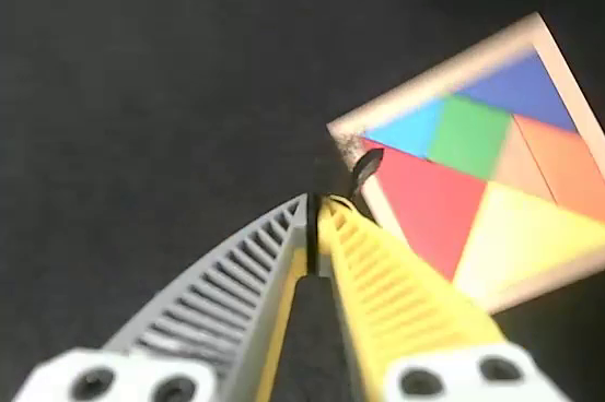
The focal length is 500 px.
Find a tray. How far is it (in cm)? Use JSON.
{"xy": [435, 80], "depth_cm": 25.8}
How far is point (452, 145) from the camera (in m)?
0.257
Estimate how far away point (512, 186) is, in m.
0.253
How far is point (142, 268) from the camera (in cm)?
29.3
